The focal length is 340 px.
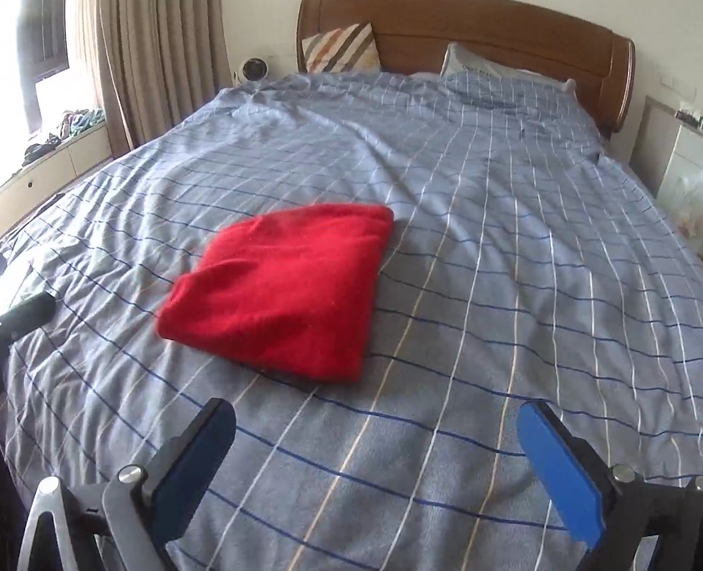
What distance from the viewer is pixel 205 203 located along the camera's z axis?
19.24 inches

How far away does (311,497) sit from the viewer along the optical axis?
0.18 metres

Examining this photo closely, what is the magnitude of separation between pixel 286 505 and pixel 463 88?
4.738 ft

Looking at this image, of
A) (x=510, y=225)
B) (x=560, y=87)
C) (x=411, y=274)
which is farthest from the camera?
(x=560, y=87)

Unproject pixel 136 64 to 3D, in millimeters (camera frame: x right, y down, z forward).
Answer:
(-1271, -1298, 1343)

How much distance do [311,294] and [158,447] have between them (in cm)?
17.5

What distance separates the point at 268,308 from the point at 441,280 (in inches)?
7.14

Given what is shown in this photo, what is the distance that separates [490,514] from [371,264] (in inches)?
9.01

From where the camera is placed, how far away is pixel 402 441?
21.0cm

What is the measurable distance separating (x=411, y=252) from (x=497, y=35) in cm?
158.2

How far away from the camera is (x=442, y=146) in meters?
0.70

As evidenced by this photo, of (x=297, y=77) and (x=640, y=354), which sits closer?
(x=640, y=354)

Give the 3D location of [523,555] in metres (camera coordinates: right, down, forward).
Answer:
(0.105, 0.168, 0.139)

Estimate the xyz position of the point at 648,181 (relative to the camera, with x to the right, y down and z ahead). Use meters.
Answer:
(1.471, -0.563, 1.143)

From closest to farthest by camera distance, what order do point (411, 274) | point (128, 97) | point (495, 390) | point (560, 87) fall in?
point (495, 390)
point (411, 274)
point (560, 87)
point (128, 97)

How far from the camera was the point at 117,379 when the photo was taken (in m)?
0.25

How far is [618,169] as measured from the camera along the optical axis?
0.64 meters

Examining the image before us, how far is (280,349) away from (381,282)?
0.14 meters

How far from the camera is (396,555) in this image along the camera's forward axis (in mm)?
151

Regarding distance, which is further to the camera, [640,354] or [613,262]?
[613,262]

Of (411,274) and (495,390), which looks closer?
(495,390)

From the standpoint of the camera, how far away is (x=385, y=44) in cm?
144.1

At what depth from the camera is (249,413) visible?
23.2 centimetres
